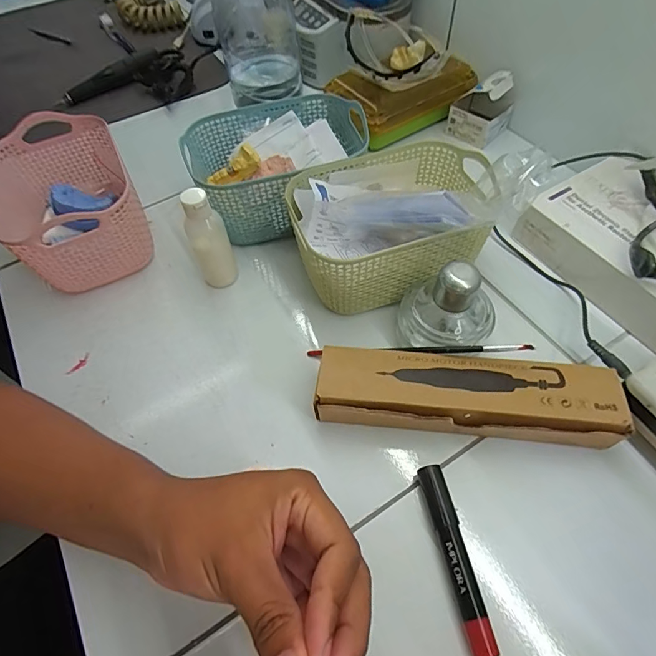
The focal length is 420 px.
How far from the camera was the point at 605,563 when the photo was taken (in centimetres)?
27.9

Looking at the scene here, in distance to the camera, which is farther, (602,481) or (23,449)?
(602,481)

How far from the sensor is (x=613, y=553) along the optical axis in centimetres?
28.0

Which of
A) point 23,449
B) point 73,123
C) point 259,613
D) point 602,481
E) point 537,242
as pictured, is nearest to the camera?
point 259,613

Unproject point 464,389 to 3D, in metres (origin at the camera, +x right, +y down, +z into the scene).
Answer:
(0.098, 0.044, 0.299)

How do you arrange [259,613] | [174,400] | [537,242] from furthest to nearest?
[537,242]
[174,400]
[259,613]

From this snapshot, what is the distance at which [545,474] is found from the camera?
1.006 ft

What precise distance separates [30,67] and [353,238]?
0.72 meters

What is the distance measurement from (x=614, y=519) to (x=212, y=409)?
0.999 ft

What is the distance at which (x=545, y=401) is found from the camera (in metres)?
0.29

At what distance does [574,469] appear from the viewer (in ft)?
0.99

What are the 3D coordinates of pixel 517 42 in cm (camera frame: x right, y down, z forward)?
(27.9, -42.0, 61.4)

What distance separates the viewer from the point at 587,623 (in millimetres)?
266

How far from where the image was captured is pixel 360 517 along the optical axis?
0.29 metres

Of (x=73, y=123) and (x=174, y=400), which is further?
(x=73, y=123)

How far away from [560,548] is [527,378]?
0.389 ft

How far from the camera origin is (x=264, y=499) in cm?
20.9

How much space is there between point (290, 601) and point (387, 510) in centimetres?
13.0

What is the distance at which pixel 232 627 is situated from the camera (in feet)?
0.85

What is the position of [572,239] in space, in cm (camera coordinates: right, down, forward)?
(21.7, -7.8, 37.1)

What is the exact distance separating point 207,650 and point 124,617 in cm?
6.0

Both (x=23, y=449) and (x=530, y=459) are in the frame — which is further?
(x=530, y=459)

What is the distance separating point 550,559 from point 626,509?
0.06m
